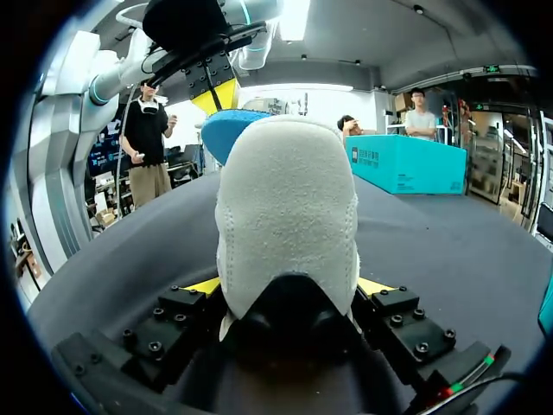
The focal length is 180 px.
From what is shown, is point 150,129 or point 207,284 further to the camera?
point 150,129

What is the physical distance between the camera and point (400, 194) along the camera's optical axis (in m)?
0.370

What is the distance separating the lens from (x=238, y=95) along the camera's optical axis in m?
0.136

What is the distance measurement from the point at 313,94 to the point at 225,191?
5.002 m

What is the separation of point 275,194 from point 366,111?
5.213 metres

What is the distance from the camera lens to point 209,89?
11.8 centimetres

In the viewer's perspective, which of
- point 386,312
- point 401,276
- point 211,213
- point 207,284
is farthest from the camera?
point 211,213

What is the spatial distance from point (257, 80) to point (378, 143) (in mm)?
4909

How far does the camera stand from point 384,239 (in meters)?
0.201

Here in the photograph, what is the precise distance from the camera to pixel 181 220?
283 mm

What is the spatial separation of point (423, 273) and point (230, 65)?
0.867 ft

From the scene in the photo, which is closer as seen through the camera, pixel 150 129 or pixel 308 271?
pixel 308 271

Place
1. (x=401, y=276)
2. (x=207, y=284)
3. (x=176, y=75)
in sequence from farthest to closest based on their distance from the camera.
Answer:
(x=176, y=75) > (x=401, y=276) > (x=207, y=284)

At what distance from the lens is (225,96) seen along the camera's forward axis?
0.403 feet

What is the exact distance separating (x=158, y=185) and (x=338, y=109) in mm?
4429

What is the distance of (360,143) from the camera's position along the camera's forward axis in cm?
52.9

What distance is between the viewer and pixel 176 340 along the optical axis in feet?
0.145

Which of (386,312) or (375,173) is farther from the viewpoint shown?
(375,173)

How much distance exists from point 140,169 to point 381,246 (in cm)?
160.4

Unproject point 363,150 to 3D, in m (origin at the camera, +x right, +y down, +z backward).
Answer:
(0.229, -0.193, -0.511)

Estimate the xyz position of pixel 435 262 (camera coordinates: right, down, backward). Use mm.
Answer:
(157, 54, -145)

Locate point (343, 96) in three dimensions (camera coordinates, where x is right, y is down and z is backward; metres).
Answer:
(1.416, -3.082, -3.954)

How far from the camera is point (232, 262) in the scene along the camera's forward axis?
0.241ft
